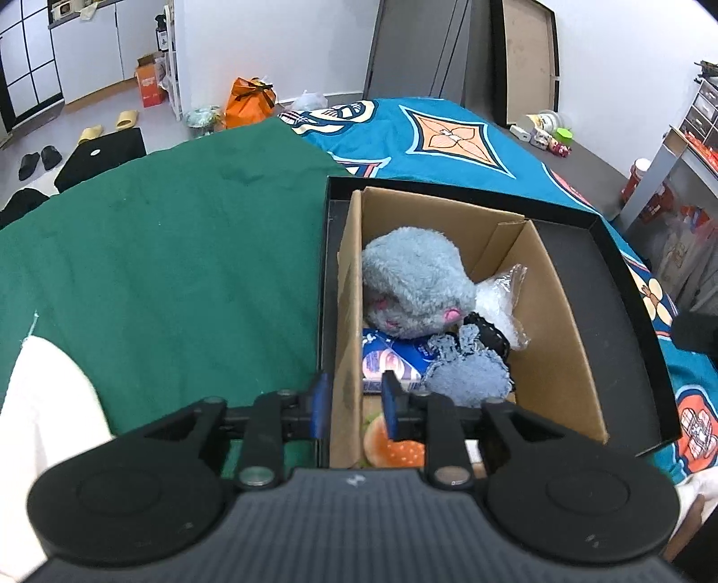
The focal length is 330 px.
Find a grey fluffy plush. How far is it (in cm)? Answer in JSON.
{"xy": [420, 290], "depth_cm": 21.8}
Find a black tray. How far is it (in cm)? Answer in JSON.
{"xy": [632, 379], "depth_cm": 28.1}
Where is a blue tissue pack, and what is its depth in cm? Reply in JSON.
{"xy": [409, 359], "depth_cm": 23.2}
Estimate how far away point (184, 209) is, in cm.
35.1
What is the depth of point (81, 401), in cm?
19.6
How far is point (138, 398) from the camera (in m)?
0.22
